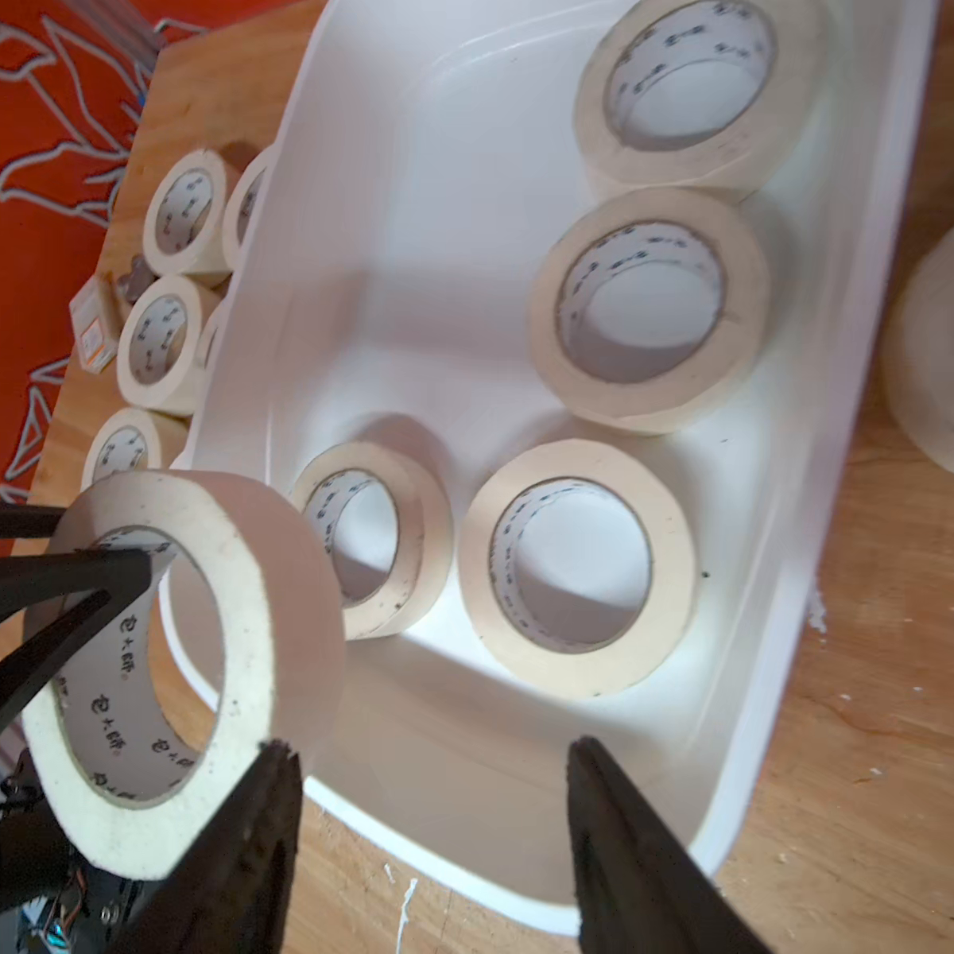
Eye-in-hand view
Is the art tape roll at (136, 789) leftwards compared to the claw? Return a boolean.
true
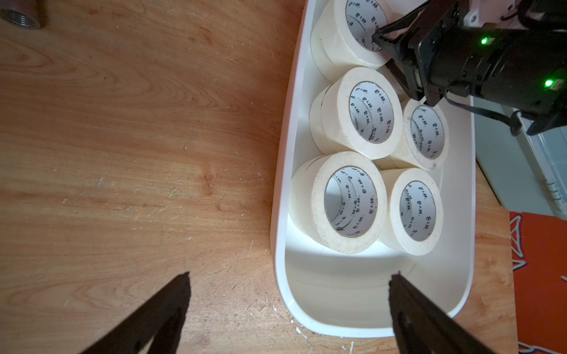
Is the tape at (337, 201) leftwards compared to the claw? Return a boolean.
false
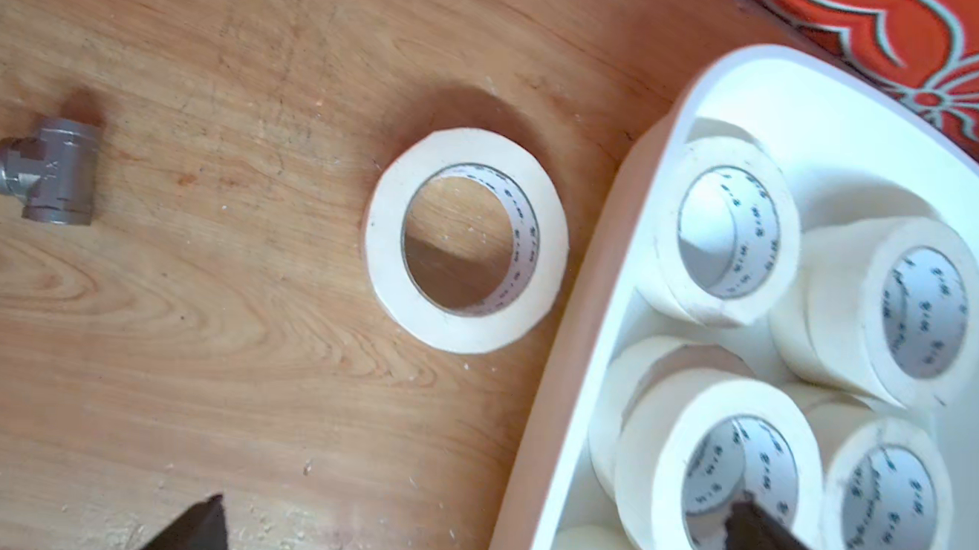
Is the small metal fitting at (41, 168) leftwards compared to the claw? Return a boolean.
true
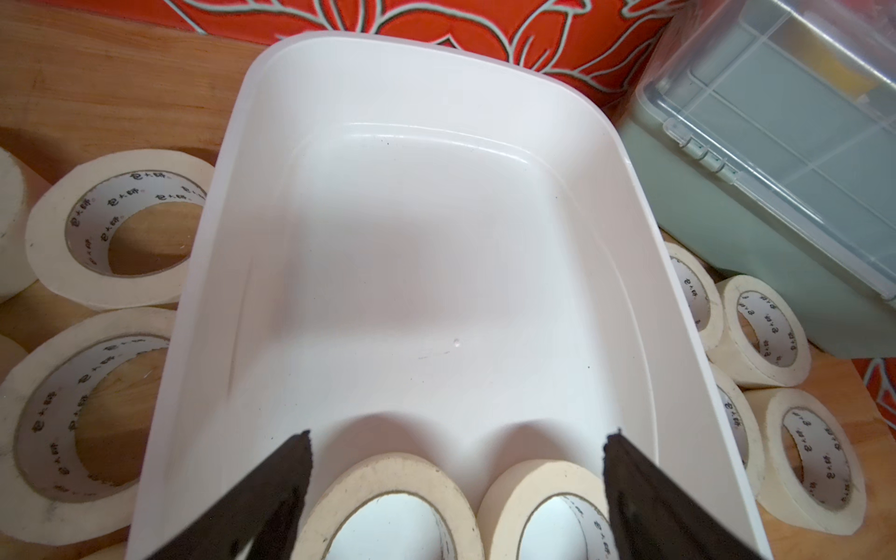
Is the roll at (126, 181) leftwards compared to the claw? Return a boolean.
true
